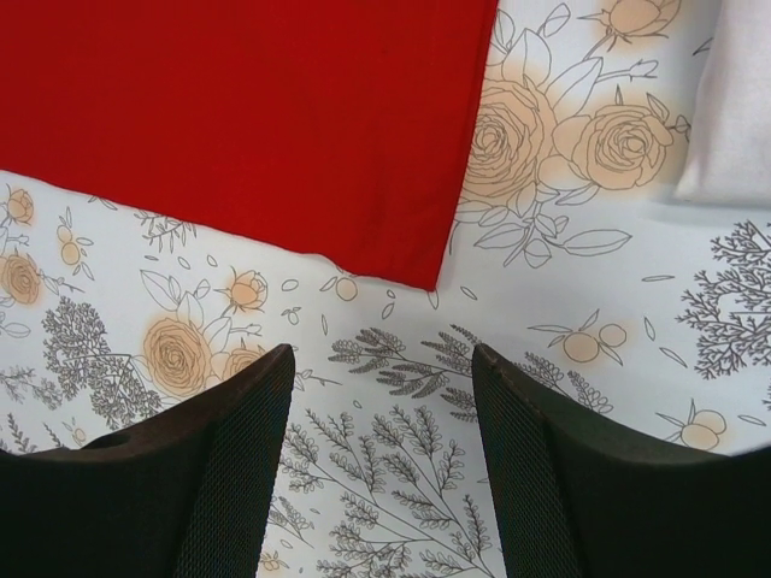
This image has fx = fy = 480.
The forward offset of the red cloth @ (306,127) from the gripper's fingertips along the approach axis is 8.2 cm.
The lateral offset of the red cloth from the gripper fingertips is 2.9 cm to the left.
